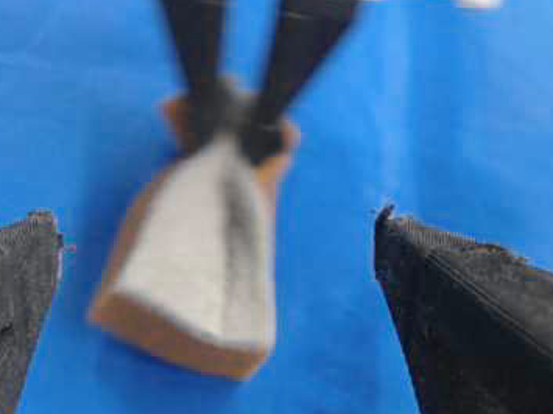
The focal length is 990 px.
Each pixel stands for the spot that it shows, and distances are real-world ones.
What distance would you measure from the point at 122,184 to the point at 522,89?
172mm

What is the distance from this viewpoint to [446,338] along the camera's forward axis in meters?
0.133

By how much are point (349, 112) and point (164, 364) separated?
0.425 feet

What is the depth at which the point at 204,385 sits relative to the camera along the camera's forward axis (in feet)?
1.064

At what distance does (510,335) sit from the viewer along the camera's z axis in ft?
0.356

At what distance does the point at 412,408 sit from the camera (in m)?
0.334

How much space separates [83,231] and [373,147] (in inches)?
4.61

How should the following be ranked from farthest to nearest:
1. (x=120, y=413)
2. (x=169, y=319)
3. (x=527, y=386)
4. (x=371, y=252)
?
(x=371, y=252) → (x=120, y=413) → (x=169, y=319) → (x=527, y=386)

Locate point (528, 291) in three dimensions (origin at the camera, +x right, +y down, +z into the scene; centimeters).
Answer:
(3.0, 1.0, 12.0)

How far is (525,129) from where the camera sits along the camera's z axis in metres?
0.405

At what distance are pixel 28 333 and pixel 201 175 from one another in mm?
161

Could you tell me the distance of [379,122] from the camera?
0.393m

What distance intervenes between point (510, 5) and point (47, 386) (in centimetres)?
26.0

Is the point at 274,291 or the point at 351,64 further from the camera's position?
the point at 351,64

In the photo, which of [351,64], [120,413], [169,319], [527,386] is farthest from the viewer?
[351,64]

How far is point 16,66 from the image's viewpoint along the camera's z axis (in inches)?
14.69

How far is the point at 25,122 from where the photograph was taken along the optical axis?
0.362 metres

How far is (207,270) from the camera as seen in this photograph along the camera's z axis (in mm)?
290

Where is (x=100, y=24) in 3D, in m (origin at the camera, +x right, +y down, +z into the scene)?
(-0.070, -0.073, 0.391)

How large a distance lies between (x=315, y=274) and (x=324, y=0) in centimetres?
11.4

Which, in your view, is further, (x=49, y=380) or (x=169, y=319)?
(x=49, y=380)

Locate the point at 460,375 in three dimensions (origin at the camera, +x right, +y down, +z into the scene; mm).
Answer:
(25, 23, 139)
